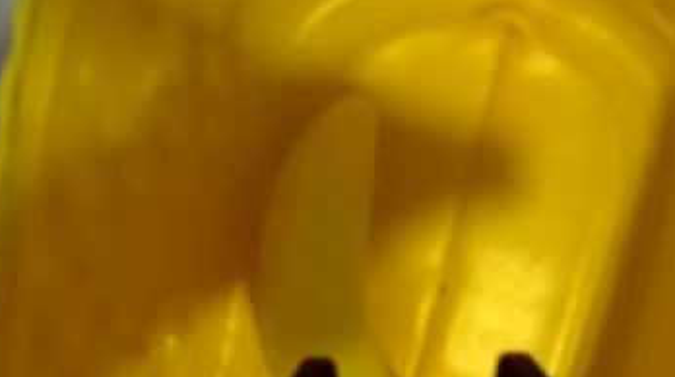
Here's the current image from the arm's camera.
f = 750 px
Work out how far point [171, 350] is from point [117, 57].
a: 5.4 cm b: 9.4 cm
b
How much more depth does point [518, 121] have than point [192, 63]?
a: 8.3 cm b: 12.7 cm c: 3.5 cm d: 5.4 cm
c
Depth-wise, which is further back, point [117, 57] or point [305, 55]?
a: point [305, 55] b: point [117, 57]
a
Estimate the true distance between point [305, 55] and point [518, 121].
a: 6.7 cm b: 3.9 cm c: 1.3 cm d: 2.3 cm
a
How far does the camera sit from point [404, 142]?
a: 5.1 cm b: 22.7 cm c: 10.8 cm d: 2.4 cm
b
